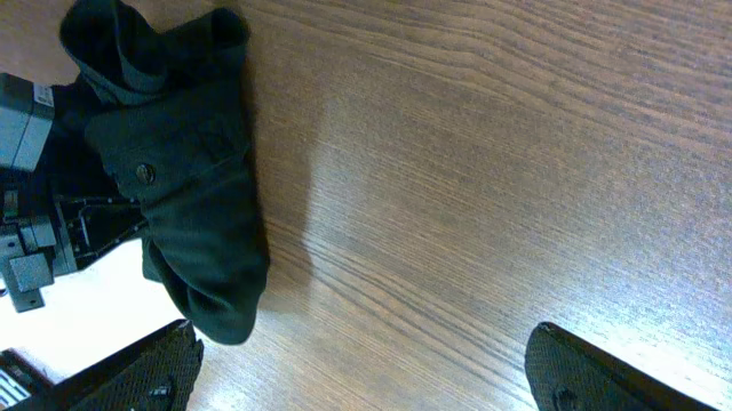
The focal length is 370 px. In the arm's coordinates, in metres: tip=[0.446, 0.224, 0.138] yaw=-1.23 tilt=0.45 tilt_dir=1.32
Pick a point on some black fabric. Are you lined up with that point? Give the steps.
Black fabric: pixel (151, 102)
Spot straight below the gripper: (453, 221)
Gap right in the image ≈ -0.171 m
Gap up in the image ≈ 0.072 m
Image right, in the arm's axes = (cos(yaw), sin(yaw)) = (cos(-1.23), sin(-1.23)) = (0.334, -0.942)
Image up, in the arm's axes = (-sin(yaw), cos(yaw)) = (0.942, 0.334)
Move = gap right · image right + gap up · image up = -0.171 · (0.334, -0.942) + 0.072 · (0.942, 0.334) = (0.011, 0.185) m
Target = tip + move = (0.446, 0.224) + (0.011, 0.185) = (0.457, 0.409) m
Length of the move = √(0.011² + 0.185²) = 0.185 m
Lined up (within 0.02 m)? 0.185 ≥ 0.02, so no
